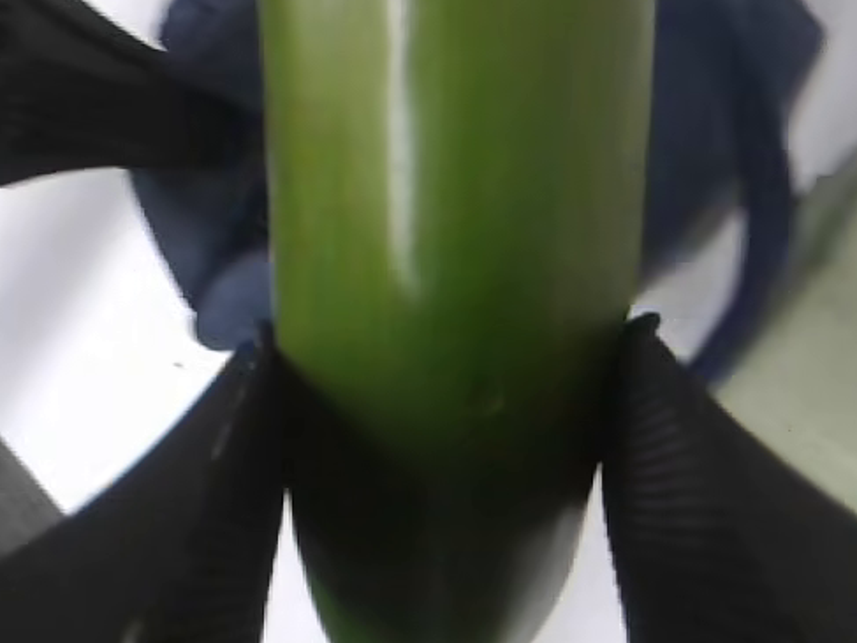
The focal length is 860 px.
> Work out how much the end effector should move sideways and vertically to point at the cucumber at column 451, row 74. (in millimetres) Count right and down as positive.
[1, -48]
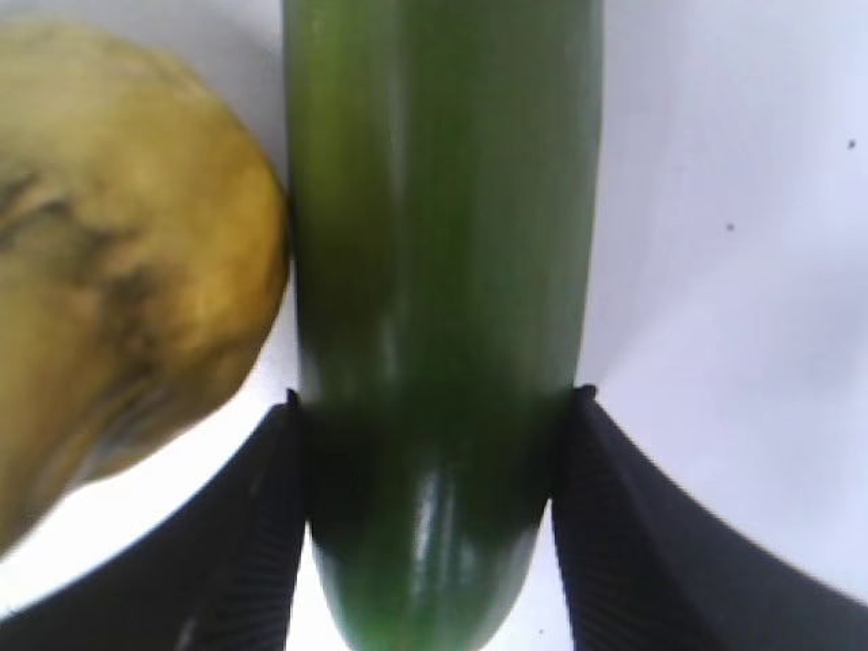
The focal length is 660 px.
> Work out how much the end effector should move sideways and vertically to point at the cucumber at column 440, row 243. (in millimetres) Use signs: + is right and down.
[1, -43]
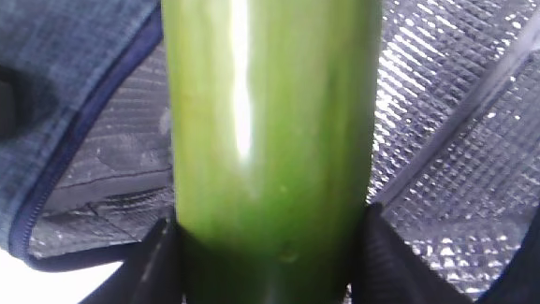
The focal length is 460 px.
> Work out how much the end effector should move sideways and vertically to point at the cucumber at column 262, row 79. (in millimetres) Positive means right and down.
[-1, -49]
